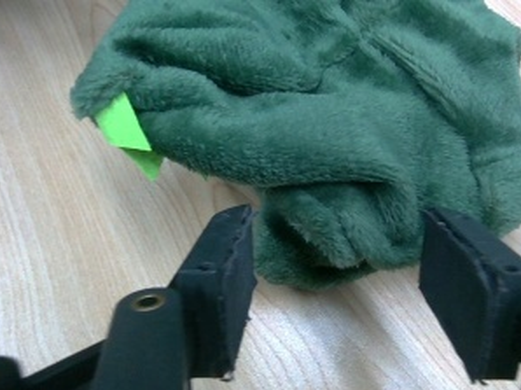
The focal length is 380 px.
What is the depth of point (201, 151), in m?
0.104
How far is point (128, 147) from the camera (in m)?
0.107
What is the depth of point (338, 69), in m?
0.132
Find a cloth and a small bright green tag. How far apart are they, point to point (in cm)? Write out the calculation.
Cloth: at (343, 104), depth ≈ 11.2 cm
Small bright green tag: at (116, 119), depth ≈ 10.4 cm
Gap across the image ≈ 6.4 cm
Depth gap = 11.2 - 10.4 = 0.8 cm
Distance = sqrt(gap across the image^2 + depth gap^2) = sqrt(6.4^2 + 0.8^2) = 6.4 cm
